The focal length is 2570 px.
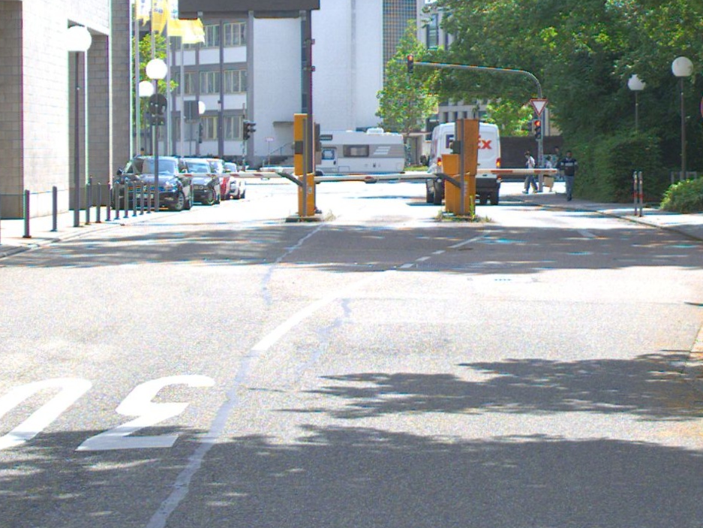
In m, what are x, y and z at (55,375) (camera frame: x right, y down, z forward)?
(-2.01, 0.76, 17.58)

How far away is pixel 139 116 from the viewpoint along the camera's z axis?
78073 millimetres

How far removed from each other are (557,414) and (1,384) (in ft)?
13.1

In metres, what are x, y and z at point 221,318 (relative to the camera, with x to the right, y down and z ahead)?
(-1.15, 0.47, 22.81)

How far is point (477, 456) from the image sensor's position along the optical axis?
1316cm

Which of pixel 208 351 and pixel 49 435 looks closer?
pixel 49 435

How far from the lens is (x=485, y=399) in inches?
629

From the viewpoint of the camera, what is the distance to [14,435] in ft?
45.9

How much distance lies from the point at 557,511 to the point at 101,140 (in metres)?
56.9

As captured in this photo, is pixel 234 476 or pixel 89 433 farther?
pixel 89 433

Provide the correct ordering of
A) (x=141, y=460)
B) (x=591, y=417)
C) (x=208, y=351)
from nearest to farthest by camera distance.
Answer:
1. (x=141, y=460)
2. (x=591, y=417)
3. (x=208, y=351)

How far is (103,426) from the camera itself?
47.1ft

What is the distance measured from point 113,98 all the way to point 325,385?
186 ft

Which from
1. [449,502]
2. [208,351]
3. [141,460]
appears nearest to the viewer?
[449,502]

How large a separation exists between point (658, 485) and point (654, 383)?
5.04 metres

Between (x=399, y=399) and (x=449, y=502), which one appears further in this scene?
(x=399, y=399)

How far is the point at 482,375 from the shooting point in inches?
688

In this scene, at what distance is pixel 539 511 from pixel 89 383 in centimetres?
623

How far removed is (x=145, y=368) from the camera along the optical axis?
1789 centimetres

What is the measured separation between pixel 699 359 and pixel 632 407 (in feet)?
12.0

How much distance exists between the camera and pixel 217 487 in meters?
11.8

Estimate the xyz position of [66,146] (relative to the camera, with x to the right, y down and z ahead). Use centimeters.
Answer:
(-660, -271, 5962)

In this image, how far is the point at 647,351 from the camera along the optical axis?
19.7 m
